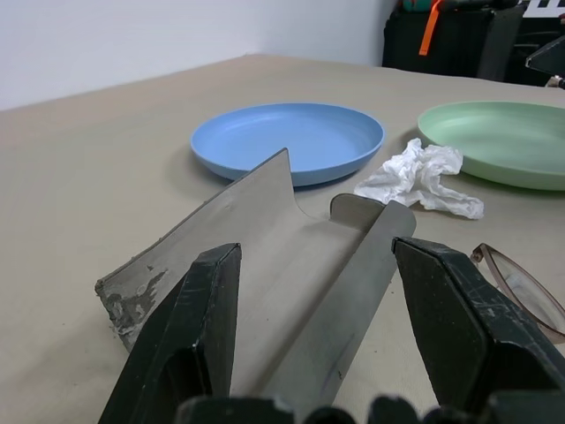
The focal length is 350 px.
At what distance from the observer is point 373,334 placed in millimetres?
166

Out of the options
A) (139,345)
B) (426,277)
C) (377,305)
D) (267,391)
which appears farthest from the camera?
(377,305)

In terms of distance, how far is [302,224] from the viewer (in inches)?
9.10

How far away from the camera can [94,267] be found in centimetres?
20.9

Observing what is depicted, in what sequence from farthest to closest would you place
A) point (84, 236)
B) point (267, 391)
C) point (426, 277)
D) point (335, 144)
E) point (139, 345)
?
point (335, 144), point (84, 236), point (267, 391), point (426, 277), point (139, 345)

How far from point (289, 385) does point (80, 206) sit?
0.22 m

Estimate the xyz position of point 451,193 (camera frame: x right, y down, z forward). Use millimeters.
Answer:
(118, -14, 242)

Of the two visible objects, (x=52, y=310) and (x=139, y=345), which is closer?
(x=139, y=345)

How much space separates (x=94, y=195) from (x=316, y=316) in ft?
0.71

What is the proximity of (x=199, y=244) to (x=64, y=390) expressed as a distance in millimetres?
84

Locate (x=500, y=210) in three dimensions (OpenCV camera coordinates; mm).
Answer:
(154, -2, 246)

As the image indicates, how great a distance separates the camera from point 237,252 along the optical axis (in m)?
0.11

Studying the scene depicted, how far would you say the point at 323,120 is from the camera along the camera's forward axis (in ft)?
1.26

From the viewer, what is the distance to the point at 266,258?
0.21 m

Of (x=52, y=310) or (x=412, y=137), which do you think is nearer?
(x=52, y=310)

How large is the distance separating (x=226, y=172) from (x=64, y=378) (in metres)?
0.17

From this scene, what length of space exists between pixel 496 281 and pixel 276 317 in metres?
0.12

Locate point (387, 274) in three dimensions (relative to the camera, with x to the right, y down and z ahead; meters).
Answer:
(0.052, 0.031, 0.176)

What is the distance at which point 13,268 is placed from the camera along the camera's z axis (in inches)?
8.24

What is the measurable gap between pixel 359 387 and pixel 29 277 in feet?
0.64

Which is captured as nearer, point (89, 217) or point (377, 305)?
point (377, 305)

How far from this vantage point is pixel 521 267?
0.20 m

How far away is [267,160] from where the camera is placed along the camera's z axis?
20.5 centimetres
